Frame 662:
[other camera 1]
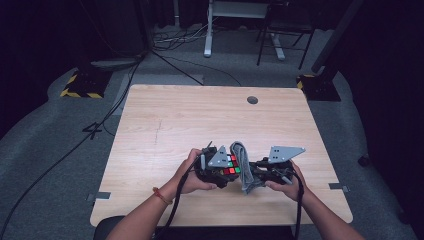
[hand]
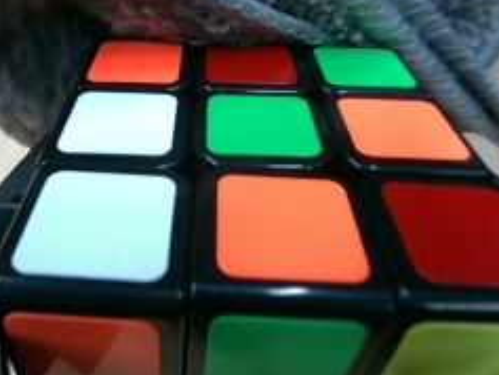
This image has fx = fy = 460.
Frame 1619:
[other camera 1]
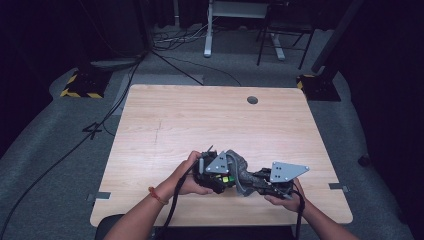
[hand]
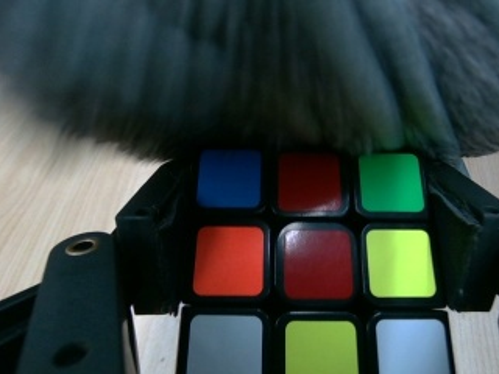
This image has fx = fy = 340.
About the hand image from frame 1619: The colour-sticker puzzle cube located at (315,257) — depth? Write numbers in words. eight centimetres
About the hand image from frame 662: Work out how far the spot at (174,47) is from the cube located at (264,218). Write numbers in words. five centimetres
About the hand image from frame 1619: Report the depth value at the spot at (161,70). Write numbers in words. eight centimetres
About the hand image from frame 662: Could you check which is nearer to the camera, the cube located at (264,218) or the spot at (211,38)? the cube located at (264,218)
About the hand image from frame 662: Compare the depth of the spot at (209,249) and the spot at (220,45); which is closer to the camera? the spot at (209,249)
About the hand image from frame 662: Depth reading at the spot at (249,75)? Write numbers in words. nine centimetres
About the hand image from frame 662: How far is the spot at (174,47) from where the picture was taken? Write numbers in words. nine centimetres
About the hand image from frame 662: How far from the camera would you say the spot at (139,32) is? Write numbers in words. nine centimetres
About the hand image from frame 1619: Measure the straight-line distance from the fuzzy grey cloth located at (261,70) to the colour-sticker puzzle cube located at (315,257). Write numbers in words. five centimetres
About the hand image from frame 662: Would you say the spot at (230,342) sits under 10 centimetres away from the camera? yep
